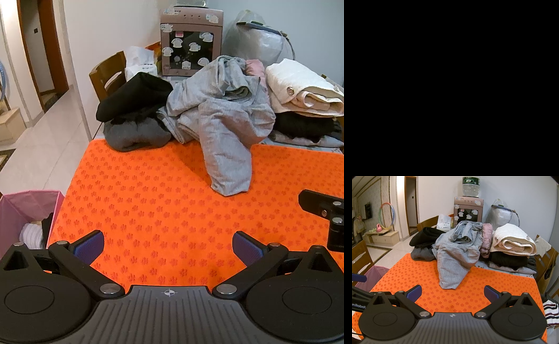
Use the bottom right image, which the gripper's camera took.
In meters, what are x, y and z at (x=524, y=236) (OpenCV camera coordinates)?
(0.324, -0.123, 0.338)

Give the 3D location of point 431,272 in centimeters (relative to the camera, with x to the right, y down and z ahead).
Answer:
(-10.5, 4.2, 43.5)

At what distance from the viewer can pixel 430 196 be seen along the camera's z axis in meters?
0.954

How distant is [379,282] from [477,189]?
41.26 inches

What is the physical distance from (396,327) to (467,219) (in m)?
0.925

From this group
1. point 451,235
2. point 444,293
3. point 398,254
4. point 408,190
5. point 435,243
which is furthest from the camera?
point 408,190

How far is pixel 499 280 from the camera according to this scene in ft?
1.325

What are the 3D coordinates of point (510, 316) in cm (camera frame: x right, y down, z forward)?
(3.8, 3.5, 4.8)

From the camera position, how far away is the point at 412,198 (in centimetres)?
278.1

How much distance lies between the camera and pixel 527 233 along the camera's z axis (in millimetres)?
873

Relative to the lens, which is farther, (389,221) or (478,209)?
(389,221)

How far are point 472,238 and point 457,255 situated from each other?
0.348 feet

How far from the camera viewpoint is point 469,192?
727mm

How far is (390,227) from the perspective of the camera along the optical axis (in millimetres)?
2358

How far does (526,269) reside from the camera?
1.393 feet

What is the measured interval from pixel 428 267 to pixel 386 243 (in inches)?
108.07

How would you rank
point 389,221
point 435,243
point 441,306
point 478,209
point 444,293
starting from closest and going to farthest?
point 441,306, point 444,293, point 435,243, point 478,209, point 389,221

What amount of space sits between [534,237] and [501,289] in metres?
1.060

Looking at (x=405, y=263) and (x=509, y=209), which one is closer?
(x=405, y=263)

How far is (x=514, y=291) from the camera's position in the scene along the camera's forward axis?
0.348 m

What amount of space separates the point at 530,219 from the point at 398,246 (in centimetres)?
284.5

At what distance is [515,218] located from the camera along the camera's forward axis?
643mm

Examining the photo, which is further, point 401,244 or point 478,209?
point 401,244
